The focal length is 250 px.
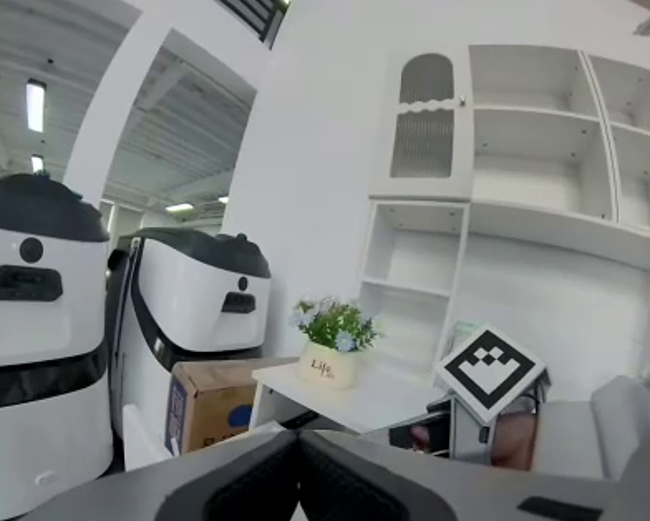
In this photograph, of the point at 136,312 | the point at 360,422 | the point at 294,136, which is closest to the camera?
the point at 360,422

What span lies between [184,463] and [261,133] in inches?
71.82

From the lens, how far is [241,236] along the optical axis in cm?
90.2

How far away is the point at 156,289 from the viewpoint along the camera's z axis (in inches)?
27.36

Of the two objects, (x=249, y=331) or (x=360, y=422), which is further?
(x=249, y=331)

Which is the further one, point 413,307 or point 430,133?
point 413,307

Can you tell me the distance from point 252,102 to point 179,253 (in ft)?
5.664

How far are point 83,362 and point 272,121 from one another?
5.323 ft

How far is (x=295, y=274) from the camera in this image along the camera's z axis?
1188 millimetres

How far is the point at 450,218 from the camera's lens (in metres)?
0.738

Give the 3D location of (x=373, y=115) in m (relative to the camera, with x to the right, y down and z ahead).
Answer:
(0.233, -0.682, 1.133)

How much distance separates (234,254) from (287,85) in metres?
1.361

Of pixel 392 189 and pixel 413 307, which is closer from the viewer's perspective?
pixel 392 189

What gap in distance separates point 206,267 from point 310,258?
0.521 meters

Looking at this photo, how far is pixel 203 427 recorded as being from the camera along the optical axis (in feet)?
1.470

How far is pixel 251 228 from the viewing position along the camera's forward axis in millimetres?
1434

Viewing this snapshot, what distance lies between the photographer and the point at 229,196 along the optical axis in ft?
5.334

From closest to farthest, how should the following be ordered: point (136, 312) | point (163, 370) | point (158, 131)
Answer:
point (163, 370) < point (136, 312) < point (158, 131)

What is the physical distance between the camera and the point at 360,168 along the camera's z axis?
111.2 centimetres

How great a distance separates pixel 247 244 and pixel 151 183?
15.209 feet

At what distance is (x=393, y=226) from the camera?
37.25 inches

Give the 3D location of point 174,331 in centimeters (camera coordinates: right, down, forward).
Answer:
(-46.3, 20.5, 66.7)

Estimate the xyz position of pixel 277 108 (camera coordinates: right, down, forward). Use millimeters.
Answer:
(-286, -1004, 1555)
